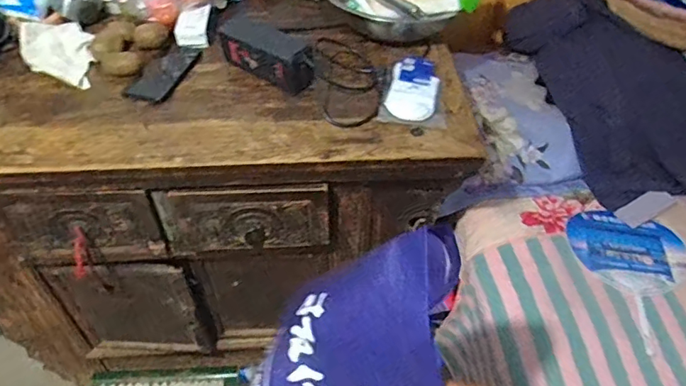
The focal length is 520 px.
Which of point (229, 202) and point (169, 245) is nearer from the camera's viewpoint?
point (229, 202)

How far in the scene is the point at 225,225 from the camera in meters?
0.86

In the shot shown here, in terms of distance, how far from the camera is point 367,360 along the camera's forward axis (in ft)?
1.48

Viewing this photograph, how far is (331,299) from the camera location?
19.03 inches

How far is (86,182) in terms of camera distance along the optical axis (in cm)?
76.9

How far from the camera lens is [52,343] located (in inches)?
44.17

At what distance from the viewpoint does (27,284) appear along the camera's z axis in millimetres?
967

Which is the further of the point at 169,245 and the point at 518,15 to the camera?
the point at 518,15

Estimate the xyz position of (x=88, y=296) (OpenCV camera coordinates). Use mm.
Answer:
(-497, 202, 1024)

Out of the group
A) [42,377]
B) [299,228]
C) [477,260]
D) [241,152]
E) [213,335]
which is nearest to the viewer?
[241,152]

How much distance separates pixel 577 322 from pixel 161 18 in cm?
91.8

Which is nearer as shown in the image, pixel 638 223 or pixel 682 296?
pixel 682 296

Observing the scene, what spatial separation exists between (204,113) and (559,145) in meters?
0.72

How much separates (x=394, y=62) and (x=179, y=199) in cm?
43.6

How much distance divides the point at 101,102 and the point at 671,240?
1.06 metres

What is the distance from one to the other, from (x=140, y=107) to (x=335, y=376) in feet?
1.87

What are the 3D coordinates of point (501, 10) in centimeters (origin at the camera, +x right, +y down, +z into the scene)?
(38.2, -44.0, 121.9)

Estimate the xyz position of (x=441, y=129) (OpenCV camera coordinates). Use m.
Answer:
(0.155, -0.100, 0.804)

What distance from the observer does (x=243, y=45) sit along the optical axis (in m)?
0.86

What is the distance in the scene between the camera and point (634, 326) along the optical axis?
87.7 cm

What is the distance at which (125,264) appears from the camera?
92.4 cm

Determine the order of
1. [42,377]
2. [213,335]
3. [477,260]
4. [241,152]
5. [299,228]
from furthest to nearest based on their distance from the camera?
[42,377], [213,335], [477,260], [299,228], [241,152]

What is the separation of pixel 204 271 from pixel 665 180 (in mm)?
952
